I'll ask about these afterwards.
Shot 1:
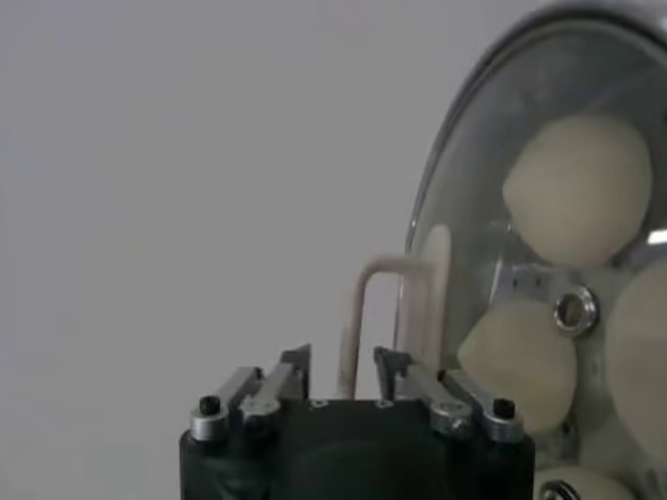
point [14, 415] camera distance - 477 mm.
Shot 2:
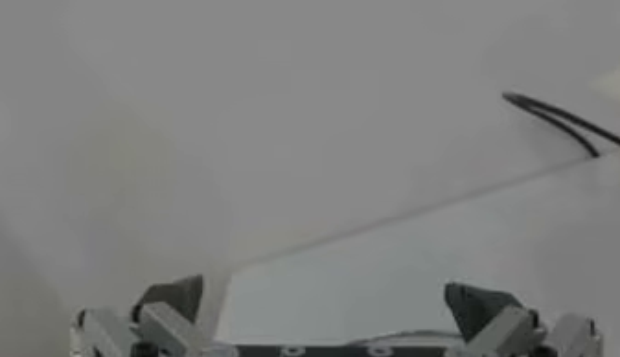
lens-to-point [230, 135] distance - 670 mm.
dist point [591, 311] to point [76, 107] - 534 mm.
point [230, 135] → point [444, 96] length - 239 mm.
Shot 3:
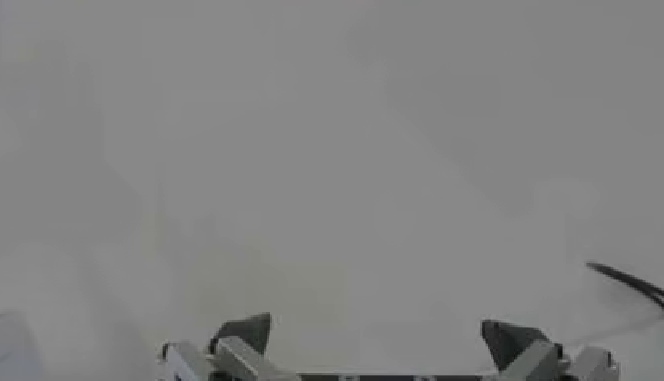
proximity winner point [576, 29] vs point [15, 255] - Point [576, 29].
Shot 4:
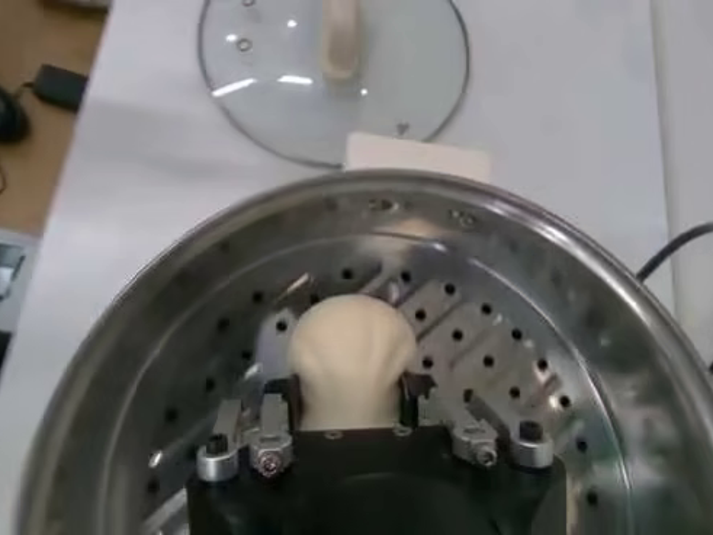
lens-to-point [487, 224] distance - 244 mm.
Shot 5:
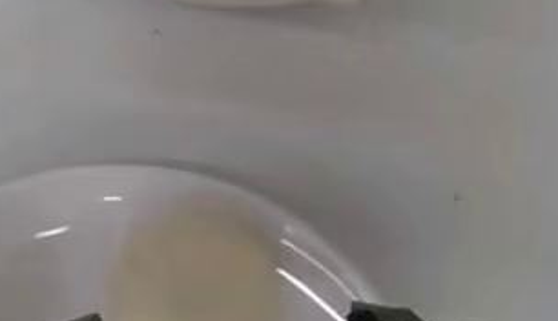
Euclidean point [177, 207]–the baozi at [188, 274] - 35 mm.
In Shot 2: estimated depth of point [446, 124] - 681 mm.
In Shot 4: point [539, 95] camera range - 489 mm.
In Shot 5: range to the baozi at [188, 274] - 303 mm.
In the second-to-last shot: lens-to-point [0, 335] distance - 836 mm.
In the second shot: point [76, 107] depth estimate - 650 mm.
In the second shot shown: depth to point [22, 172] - 671 mm.
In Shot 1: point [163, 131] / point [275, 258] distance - 204 mm.
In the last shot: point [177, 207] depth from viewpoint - 304 mm.
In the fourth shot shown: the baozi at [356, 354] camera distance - 224 mm.
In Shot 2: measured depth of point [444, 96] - 670 mm.
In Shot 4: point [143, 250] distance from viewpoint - 420 mm.
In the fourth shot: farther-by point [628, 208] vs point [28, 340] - 85 mm.
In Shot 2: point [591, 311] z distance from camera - 486 mm.
